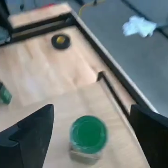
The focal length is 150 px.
<question>what move, relative to the hand itself, reaches the green-lidded jar at column 87, row 133
Tell me briefly.</question>
<answer>Approximately 1 millimeter to the left, 58 millimeters down and 48 millimeters forward.</answer>
